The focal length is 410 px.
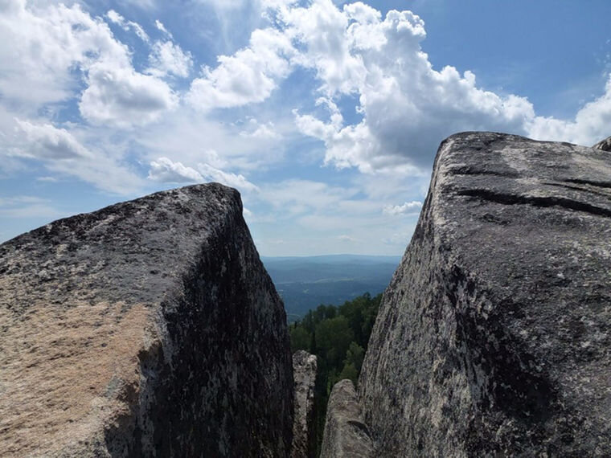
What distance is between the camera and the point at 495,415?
4.07m

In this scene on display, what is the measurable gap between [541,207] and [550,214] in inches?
9.5

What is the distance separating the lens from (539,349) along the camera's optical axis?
395 centimetres

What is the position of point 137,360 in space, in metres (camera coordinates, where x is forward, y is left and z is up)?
(4.02, 1.66, -1.30)

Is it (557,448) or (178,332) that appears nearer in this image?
(557,448)

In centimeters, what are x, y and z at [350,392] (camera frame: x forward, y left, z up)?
(908, -99, -364)

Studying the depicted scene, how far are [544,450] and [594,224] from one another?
298cm

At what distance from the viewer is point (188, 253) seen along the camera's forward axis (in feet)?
18.4

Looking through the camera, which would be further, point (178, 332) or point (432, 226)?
point (432, 226)

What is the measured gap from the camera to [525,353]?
13.1 ft

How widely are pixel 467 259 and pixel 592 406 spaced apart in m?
1.94

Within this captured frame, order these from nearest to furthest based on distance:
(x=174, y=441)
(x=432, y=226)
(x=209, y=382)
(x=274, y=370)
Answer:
(x=174, y=441) < (x=209, y=382) < (x=432, y=226) < (x=274, y=370)

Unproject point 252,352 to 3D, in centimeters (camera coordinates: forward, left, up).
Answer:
(677, 89, -205)

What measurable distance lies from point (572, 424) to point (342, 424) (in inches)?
187

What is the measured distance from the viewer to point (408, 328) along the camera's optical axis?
645 centimetres

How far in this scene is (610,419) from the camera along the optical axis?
3404 mm

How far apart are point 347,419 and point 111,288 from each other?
5.17m

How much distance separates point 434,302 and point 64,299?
461 cm

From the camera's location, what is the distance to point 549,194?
19.5 feet

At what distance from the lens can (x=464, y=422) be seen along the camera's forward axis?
14.4 feet

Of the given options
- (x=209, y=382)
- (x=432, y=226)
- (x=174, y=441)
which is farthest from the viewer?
(x=432, y=226)

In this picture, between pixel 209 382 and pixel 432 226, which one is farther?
pixel 432 226

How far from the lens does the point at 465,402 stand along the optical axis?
4.46 metres
